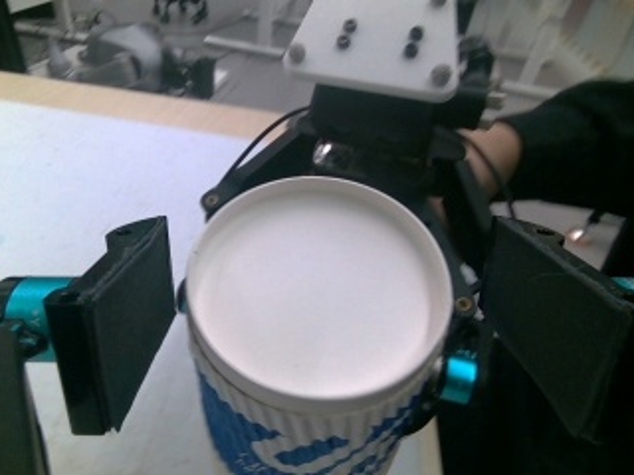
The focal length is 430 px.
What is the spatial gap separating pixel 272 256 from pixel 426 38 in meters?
0.083

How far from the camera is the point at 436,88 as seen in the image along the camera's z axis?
124 mm

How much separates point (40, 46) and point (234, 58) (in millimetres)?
1022

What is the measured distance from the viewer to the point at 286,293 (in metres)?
0.087

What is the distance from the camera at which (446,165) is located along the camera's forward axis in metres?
0.168

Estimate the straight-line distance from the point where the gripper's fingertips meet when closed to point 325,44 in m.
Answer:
0.069

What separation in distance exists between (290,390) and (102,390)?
32mm

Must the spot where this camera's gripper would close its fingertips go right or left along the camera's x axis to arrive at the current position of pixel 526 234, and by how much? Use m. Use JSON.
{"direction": "right", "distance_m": 0.041}

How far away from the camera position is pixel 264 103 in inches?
82.12

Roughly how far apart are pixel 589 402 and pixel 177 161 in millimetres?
409

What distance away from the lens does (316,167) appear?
176 mm

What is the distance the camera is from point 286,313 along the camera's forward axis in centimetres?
8.4

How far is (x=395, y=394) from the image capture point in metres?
0.078

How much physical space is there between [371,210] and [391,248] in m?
0.010

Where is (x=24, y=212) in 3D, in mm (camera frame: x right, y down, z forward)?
(-238, -20, 334)

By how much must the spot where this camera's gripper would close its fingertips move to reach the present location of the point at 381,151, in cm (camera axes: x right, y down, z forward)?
(2.2, -3.9, 4.8)

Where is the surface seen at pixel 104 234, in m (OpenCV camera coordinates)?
(-0.168, -0.002, 0.328)

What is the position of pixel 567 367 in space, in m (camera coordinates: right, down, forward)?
(0.043, 0.023, 0.077)

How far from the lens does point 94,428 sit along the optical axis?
0.071 meters

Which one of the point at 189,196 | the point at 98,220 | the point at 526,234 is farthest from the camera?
the point at 189,196

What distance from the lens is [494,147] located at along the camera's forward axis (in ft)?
0.881

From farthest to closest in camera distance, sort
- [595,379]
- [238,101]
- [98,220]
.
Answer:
[238,101] > [98,220] > [595,379]

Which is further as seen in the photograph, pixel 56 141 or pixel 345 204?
pixel 56 141

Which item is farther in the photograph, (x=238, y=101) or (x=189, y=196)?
(x=238, y=101)

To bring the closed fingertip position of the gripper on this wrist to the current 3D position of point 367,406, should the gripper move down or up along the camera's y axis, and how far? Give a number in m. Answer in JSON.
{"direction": "down", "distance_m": 0.023}

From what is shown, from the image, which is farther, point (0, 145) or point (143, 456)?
point (0, 145)

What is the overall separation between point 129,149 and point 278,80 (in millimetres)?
2058
